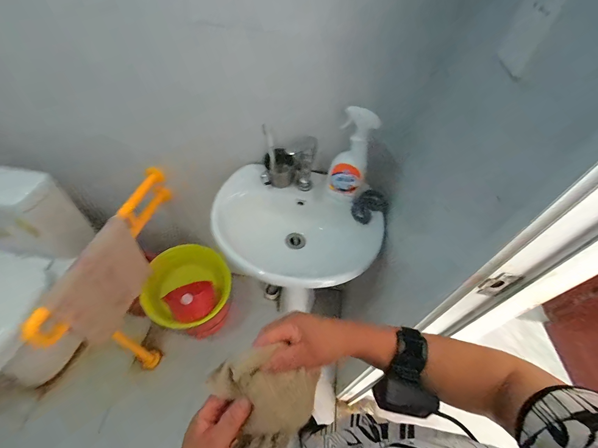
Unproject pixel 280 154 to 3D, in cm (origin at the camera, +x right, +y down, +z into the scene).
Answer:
(-5.4, -20.1, 82.8)

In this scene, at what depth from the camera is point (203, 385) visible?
4.031 feet

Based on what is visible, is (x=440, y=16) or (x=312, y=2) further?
(x=312, y=2)

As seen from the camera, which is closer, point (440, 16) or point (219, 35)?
point (440, 16)

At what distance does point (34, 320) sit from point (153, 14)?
2.615 ft

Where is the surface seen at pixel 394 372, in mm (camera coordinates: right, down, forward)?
(113, 176, 337)

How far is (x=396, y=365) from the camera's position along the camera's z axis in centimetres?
33.9

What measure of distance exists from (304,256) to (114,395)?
0.92 m

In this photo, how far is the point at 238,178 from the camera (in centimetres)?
87.3

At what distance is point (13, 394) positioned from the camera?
3.730ft

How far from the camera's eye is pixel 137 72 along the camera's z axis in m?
0.76

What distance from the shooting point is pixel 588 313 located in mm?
395

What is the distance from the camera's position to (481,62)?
40.5 cm

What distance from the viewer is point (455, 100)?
0.49 metres

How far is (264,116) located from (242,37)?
7.48 inches

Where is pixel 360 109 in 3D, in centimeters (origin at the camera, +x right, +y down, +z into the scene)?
(14.2, -26.5, 66.0)

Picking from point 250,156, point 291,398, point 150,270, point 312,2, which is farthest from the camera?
point 150,270

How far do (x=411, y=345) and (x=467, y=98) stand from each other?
0.40 metres

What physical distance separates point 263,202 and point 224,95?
32.1 cm

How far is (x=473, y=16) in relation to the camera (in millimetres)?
377

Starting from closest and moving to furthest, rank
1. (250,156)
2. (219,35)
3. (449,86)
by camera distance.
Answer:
(449,86), (219,35), (250,156)

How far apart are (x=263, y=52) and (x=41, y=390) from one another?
1568mm

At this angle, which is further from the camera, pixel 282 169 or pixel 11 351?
pixel 11 351
